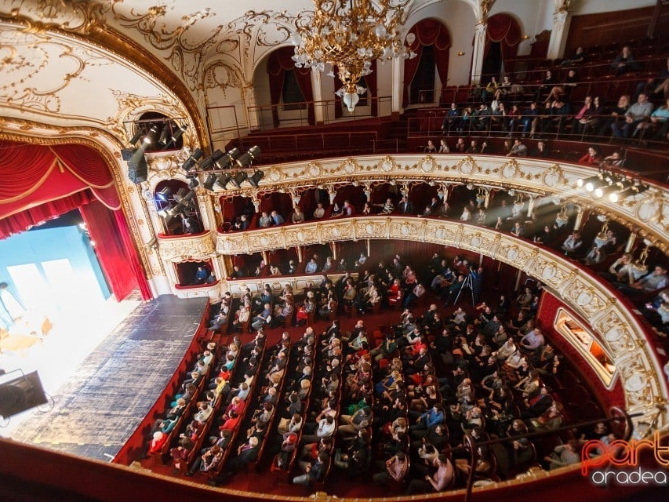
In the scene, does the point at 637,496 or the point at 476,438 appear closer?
the point at 637,496

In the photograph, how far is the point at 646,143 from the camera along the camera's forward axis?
19.1 feet

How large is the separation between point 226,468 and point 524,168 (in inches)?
326

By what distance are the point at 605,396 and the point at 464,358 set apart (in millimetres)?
2449

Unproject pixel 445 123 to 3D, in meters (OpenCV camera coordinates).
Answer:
(3.00, -3.43, 9.22)

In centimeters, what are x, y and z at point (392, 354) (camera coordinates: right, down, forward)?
(133, 237, 782)

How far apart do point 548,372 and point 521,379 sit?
78 centimetres

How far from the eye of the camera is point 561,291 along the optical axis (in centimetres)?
650

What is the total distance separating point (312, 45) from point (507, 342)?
6.61 m

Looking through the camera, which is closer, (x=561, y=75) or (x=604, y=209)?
(x=604, y=209)

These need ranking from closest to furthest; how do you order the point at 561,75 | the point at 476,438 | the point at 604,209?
1. the point at 476,438
2. the point at 604,209
3. the point at 561,75

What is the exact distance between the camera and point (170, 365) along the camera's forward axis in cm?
842

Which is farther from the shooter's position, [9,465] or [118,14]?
[118,14]

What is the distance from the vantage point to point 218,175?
7.84 metres

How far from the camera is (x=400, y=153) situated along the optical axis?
923cm

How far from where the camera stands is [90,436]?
263 inches

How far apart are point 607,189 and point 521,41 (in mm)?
8066

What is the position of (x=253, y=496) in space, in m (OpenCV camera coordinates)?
(-0.26, 0.79, 1.11)

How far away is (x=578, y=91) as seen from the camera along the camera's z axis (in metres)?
8.16

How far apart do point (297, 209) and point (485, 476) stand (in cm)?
789

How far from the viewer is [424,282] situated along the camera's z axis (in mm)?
10622

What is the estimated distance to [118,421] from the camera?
22.9ft

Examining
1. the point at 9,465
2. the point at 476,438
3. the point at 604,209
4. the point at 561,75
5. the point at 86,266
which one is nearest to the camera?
the point at 9,465
